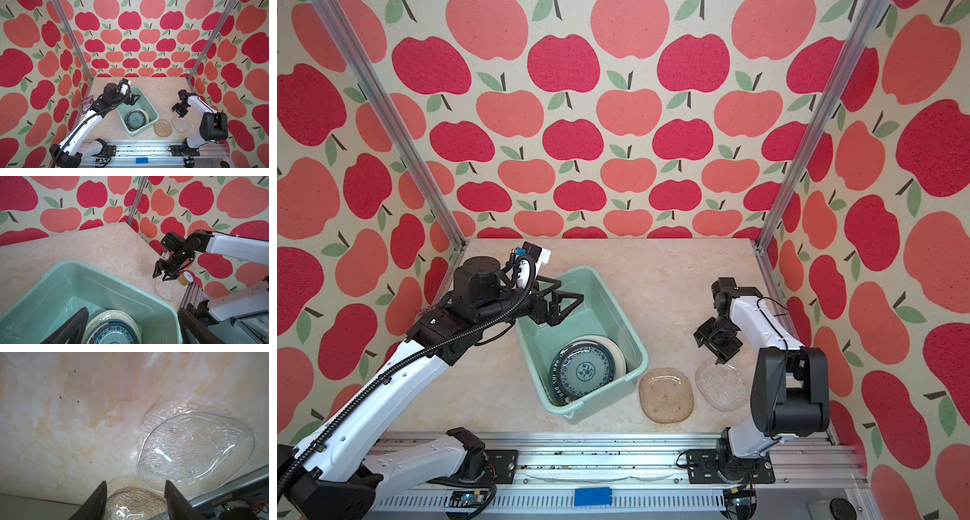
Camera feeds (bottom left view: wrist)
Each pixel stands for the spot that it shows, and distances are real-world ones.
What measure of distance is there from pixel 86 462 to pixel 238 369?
23.6cm

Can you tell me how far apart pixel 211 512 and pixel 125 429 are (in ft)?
0.882

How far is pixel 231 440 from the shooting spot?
137 millimetres

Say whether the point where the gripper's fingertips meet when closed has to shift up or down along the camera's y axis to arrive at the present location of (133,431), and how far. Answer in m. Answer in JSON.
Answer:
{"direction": "up", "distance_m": 0.054}

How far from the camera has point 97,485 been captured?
0.660 feet

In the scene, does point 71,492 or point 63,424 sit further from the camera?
point 71,492

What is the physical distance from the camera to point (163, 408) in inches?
4.68

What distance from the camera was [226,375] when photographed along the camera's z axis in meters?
0.100

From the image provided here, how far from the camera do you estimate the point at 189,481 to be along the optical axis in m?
0.183

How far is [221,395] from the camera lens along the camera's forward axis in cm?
10.9

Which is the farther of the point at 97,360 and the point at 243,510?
the point at 243,510

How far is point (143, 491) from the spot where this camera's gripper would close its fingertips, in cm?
12.9

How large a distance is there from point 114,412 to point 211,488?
236 mm

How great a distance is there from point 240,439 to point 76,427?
0.780ft

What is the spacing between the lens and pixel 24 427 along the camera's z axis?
0.140 m

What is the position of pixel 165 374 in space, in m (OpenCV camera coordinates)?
(0.034, -0.059, 0.102)

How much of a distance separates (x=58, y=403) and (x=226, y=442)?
0.239 metres

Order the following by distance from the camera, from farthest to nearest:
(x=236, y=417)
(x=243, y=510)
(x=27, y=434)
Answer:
(x=243, y=510) > (x=27, y=434) > (x=236, y=417)

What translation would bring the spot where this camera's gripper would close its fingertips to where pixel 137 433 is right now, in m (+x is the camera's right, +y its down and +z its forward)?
(0.004, -0.050, 0.042)

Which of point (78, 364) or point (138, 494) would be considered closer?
point (78, 364)

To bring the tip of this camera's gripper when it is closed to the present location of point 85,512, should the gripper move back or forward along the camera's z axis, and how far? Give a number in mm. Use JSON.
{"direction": "back", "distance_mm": 34}

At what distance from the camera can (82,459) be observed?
0.543 ft

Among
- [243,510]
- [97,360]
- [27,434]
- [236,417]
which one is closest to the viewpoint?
[97,360]

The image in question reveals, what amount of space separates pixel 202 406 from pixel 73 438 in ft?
0.604

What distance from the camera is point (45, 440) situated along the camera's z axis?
0.491 feet

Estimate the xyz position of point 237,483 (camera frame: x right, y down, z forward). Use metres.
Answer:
(0.202, 0.093, 0.184)

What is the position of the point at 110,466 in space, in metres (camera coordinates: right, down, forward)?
(-0.044, 0.057, 0.171)
